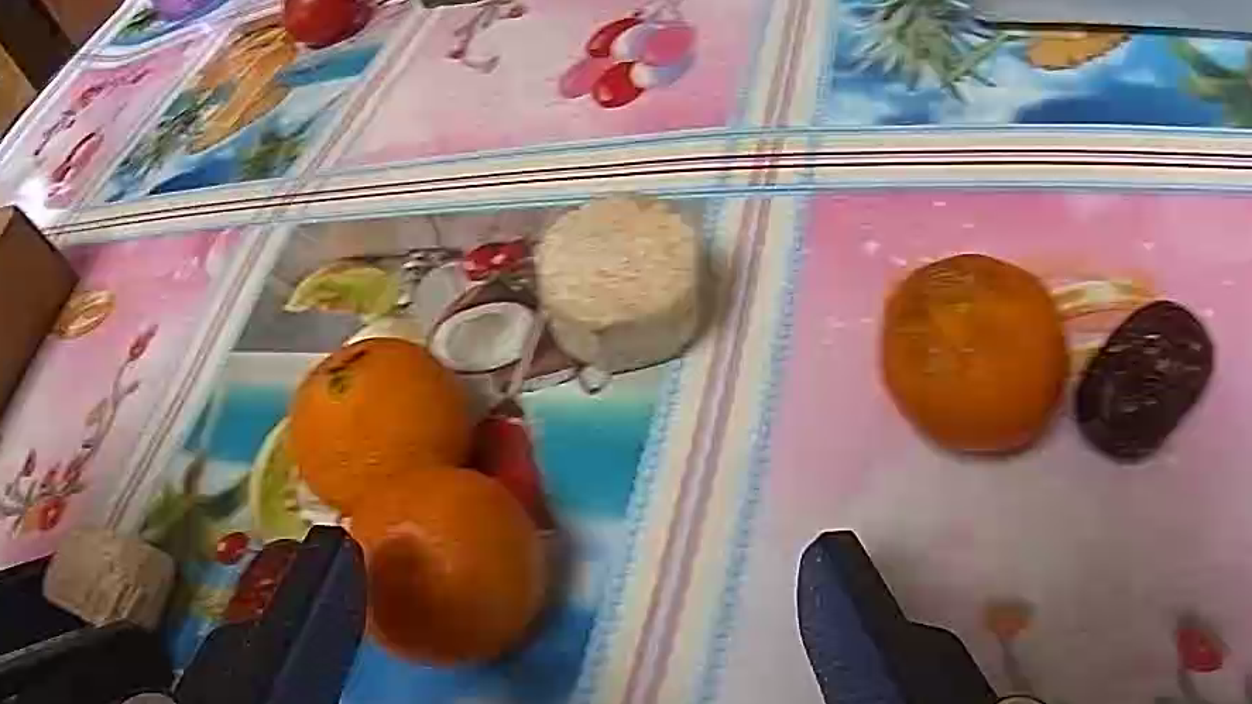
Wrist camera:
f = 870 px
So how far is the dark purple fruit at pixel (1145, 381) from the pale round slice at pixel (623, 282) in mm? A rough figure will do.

92 mm

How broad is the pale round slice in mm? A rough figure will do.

31 mm

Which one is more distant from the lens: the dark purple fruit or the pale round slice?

the pale round slice

